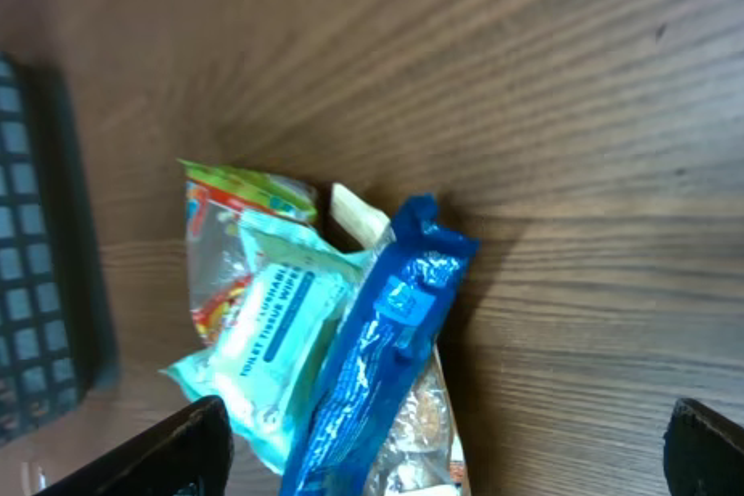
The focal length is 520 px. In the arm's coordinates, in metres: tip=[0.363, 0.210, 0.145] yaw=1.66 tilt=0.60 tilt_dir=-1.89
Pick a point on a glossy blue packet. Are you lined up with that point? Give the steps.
Glossy blue packet: pixel (380, 352)
Spot straight below the gripper: (641, 253)
Gap right in the picture ≈ -0.094 m
Gap up in the picture ≈ -0.045 m
Picture right, in the arm's axes = (cos(yaw), sin(yaw)) = (cos(1.66), sin(1.66)) = (-0.089, 0.996)
Picture up, in the arm's axes = (-sin(yaw), cos(yaw)) = (-0.996, -0.089)
Move = gap right * picture right + gap up * picture up = -0.094 * (-0.089, 0.996) + (-0.045) * (-0.996, -0.089) = (0.053, -0.090) m
New position = tip + move = (0.363, 0.210) + (0.053, -0.090) = (0.416, 0.120) m
Distance to move = sqrt(0.053^2 + (-0.090)^2) = 0.104 m
Lined up (within 0.02 m)? 0.104 >= 0.02, so no
